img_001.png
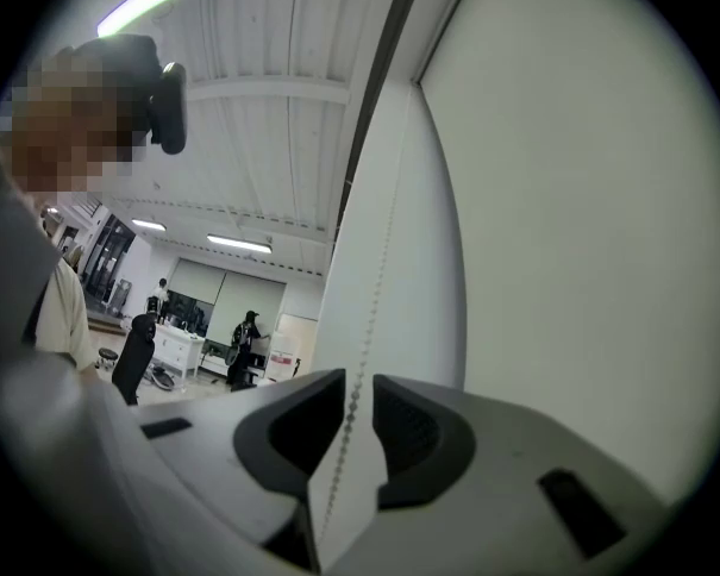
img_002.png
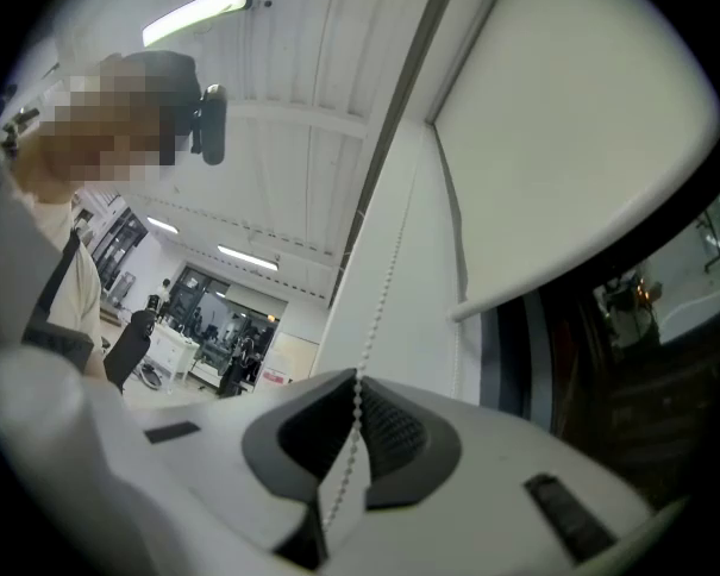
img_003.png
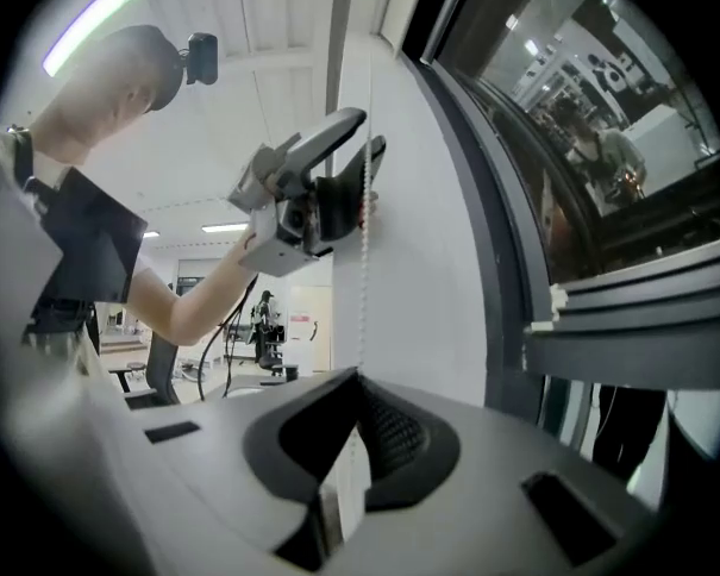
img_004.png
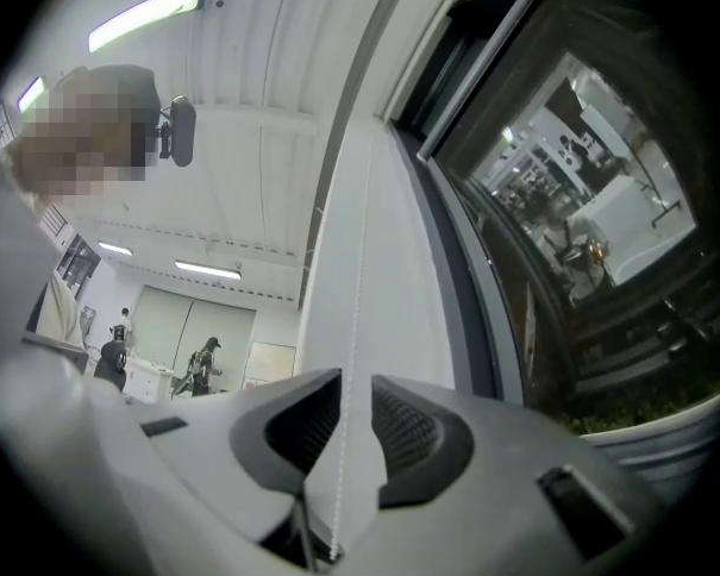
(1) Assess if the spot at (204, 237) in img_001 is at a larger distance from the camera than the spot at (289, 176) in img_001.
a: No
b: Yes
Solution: b
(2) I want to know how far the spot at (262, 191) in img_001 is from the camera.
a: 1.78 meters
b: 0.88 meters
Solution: a
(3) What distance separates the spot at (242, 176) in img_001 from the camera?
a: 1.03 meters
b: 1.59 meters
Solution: b
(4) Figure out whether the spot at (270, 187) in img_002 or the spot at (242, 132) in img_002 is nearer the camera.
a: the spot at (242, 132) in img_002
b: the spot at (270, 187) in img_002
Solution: a
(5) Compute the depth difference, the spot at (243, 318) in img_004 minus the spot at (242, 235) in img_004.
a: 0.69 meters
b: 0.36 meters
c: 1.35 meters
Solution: c
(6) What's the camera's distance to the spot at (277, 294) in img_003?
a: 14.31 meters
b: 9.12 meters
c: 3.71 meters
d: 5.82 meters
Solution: c
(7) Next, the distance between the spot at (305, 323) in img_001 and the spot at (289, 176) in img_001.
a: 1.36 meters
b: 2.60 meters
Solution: b
